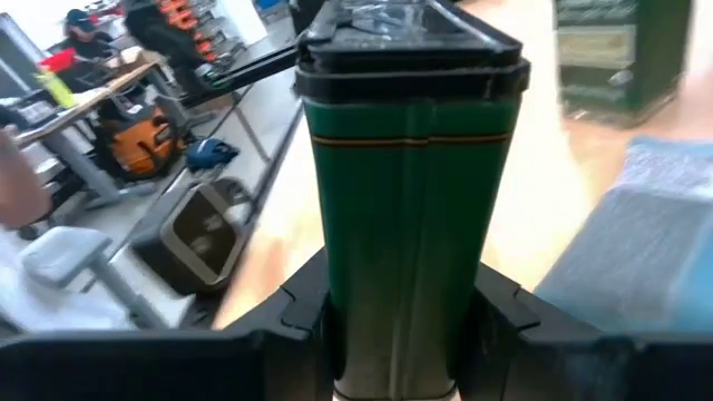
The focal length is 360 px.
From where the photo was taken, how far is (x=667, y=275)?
0.099m

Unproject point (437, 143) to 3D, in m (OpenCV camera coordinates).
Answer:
(0.012, -0.008, 0.053)

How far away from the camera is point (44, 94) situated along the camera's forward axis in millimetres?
2276

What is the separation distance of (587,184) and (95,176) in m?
3.177

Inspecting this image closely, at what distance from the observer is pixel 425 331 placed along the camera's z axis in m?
0.073

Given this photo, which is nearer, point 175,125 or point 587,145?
point 587,145

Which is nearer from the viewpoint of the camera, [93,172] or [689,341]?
[689,341]

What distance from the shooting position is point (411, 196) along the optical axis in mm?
57

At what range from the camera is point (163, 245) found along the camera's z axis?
170mm

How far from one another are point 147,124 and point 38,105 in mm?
598

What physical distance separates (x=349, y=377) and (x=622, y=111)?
7.20 inches

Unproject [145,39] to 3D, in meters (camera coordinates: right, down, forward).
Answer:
(-0.315, -0.243, 0.542)

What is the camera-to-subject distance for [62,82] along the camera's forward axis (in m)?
2.190

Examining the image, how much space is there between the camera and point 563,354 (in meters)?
0.047

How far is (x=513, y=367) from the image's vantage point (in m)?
0.060

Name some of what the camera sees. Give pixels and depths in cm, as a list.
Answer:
- dark green tin [411,191]: 5.6 cm

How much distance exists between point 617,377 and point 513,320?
0.073 ft

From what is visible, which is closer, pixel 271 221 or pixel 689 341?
pixel 689 341
